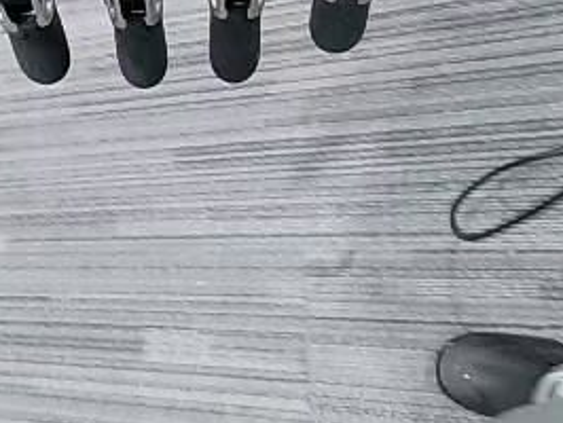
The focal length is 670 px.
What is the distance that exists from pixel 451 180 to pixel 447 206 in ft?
0.08

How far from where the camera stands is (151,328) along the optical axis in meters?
0.72

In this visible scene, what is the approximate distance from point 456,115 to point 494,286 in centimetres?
15.6

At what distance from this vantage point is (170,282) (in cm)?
71.4

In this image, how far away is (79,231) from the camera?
2.455ft

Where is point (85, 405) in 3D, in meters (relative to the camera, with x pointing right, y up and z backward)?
(-0.214, -0.209, -0.734)

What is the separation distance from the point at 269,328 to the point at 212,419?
110mm

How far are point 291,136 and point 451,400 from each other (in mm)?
276

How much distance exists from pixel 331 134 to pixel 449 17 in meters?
0.16

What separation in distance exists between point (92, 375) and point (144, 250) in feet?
0.48

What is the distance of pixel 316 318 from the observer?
674mm

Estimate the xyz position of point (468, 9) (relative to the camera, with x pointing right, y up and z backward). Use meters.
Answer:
(0.177, 0.194, -0.650)

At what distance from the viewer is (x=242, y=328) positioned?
0.69 m

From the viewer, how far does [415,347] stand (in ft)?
2.13

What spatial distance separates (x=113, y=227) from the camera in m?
0.73

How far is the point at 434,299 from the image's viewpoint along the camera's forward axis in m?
0.65

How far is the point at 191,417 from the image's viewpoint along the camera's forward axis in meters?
0.70

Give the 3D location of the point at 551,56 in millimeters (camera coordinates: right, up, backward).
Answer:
(241, 143, -632)
